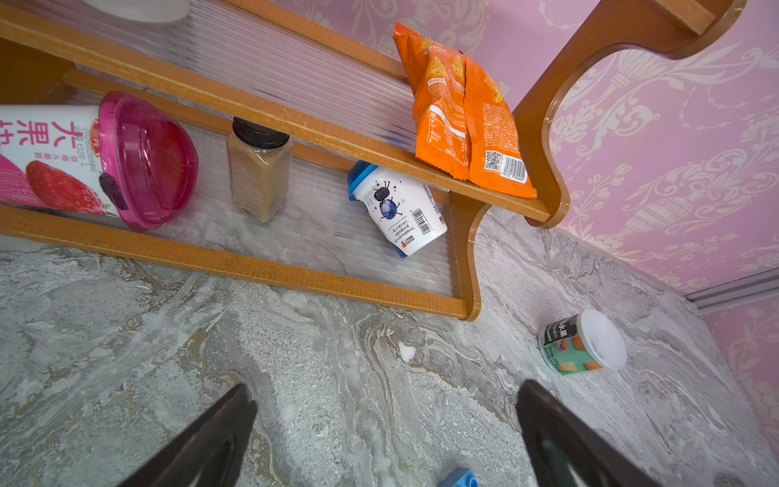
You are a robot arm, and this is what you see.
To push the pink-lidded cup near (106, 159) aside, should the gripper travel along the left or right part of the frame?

Left

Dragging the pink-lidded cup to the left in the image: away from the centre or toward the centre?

Away from the centre

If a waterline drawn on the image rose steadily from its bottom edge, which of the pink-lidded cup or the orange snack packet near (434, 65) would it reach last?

The orange snack packet

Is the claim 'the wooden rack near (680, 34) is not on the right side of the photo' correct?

No

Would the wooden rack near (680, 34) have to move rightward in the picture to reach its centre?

No

